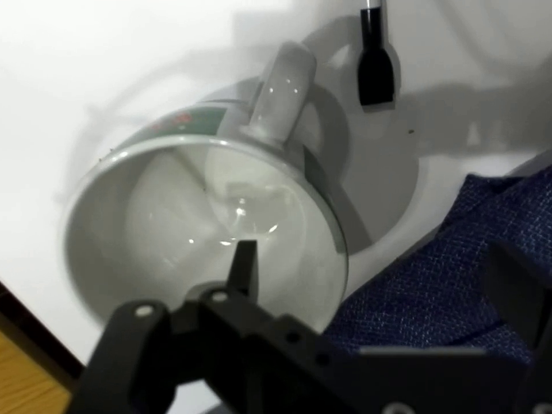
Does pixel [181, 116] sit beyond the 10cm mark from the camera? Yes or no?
yes
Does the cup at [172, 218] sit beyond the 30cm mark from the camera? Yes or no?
no
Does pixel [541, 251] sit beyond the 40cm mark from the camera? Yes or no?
no
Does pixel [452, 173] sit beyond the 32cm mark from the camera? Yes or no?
no
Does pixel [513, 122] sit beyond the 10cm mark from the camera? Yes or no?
yes
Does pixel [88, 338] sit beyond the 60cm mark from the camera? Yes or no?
no
